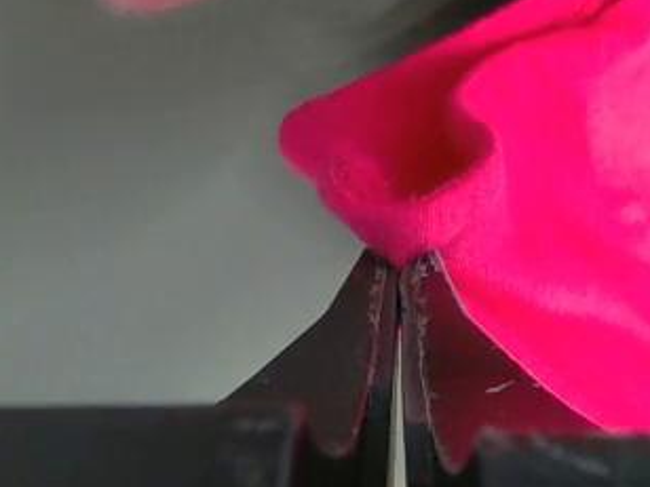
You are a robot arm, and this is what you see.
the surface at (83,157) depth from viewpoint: 6.9 inches
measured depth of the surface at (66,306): 7.4 inches
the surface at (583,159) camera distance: 7.7 inches
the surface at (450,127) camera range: 7.0 inches
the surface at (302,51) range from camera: 7.0 inches
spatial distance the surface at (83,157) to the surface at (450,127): 3.1 inches
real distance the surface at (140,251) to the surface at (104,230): 0.4 inches
